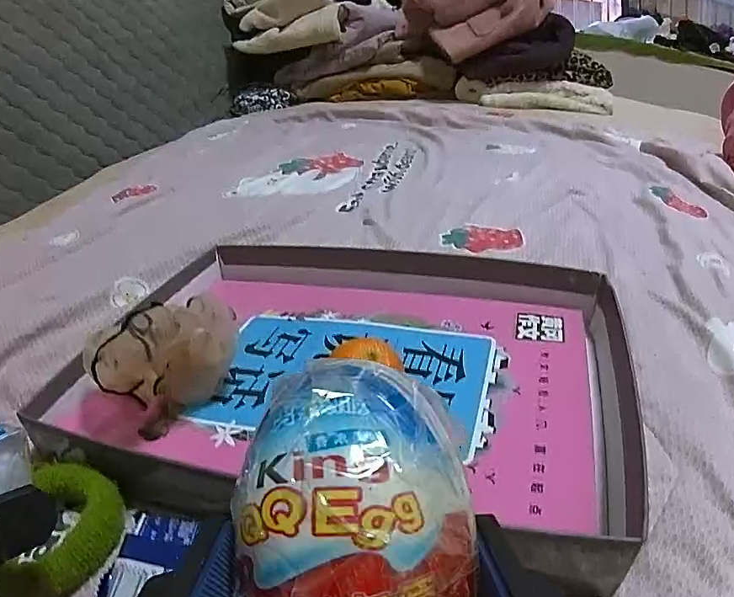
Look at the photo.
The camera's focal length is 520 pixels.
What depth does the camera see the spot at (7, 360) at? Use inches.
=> Estimated at 13.2 inches.
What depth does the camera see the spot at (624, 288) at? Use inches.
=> Estimated at 14.3 inches.
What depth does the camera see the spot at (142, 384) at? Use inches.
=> Estimated at 10.1 inches.
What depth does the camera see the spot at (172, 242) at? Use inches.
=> Estimated at 19.3 inches.
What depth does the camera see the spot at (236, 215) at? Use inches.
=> Estimated at 20.9 inches.
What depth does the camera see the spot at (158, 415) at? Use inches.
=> Estimated at 10.3 inches.
